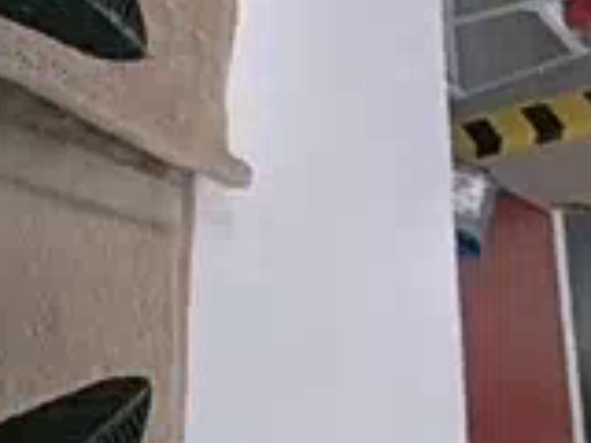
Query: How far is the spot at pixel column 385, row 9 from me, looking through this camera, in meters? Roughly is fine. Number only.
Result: 0.5
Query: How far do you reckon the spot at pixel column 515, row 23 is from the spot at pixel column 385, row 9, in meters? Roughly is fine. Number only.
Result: 1.8
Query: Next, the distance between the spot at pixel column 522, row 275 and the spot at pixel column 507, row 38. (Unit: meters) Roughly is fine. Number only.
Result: 0.9
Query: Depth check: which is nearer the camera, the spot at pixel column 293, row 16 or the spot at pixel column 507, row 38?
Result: spot at pixel column 293, row 16
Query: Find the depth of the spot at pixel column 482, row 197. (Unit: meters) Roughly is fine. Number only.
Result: 2.1
